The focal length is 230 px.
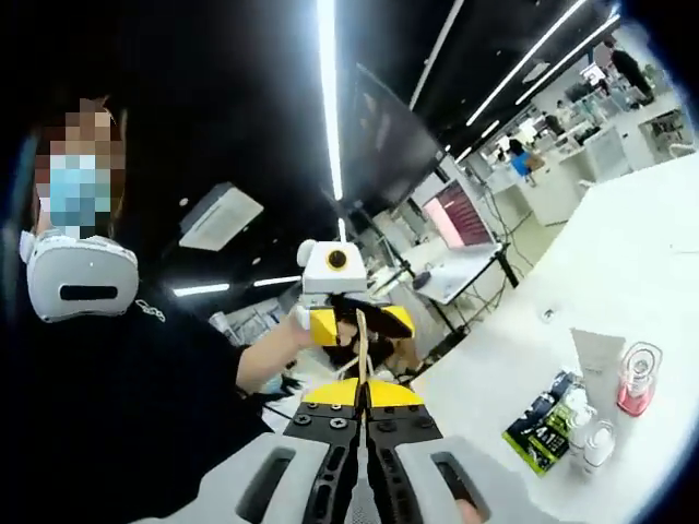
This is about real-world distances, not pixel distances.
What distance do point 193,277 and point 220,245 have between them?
4.351ft

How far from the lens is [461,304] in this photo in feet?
6.842

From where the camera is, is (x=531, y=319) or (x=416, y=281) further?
(x=416, y=281)

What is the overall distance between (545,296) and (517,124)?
17.641ft

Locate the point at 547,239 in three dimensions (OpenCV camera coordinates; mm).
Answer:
(2111, -364, 2024)

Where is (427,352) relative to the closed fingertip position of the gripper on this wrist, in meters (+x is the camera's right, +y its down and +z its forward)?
(0.524, 0.639, 1.708)

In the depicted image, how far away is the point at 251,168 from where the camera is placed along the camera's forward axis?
2.389 m

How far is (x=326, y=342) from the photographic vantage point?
0.545 feet

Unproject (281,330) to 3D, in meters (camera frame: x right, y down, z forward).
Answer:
(-0.135, 0.096, 0.346)

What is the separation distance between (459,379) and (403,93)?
3.752 metres

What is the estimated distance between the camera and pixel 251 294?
529.1cm

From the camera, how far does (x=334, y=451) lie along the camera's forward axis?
53mm

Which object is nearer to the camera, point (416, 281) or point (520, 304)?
point (520, 304)

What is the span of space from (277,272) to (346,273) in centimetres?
535.5

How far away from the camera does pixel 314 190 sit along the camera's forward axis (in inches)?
150.02

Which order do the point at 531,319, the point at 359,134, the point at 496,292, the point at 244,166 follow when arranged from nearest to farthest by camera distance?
the point at 531,319 < the point at 359,134 < the point at 496,292 < the point at 244,166

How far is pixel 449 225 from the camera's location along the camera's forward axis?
0.815 m

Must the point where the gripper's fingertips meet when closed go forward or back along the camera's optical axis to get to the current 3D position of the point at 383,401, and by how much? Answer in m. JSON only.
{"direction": "back", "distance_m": 0.043}

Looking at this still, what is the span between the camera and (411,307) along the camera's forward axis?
6.204ft

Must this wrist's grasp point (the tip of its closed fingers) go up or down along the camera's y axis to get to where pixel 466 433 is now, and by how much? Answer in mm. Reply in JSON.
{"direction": "down", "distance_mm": 224}

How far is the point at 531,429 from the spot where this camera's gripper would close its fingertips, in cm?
29.8

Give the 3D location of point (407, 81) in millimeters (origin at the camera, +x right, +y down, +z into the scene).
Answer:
(621, -2755, 2446)

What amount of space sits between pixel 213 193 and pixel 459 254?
8.476 feet

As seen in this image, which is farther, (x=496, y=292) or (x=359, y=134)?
(x=496, y=292)

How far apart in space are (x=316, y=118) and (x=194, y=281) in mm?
3547

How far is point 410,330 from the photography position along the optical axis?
7.19 inches

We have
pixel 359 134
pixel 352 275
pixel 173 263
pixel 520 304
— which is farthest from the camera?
pixel 173 263
